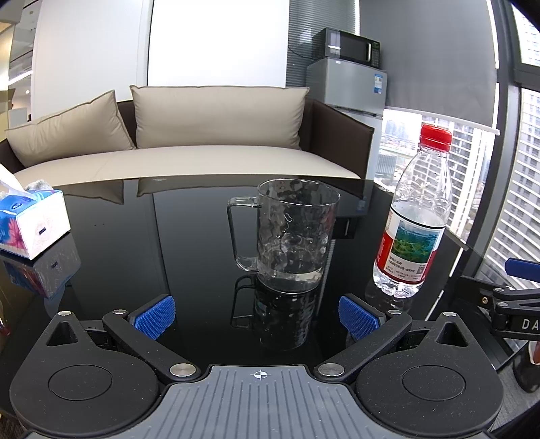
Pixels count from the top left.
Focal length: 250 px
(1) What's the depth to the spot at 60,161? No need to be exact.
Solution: 1031 mm
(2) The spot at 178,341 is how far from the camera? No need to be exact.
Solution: 193 mm
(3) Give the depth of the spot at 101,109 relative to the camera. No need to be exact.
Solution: 1039 mm
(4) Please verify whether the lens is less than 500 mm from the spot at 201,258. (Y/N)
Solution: Y
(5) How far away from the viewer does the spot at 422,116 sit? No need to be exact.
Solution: 1343 mm
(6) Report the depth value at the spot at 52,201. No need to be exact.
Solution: 285 mm
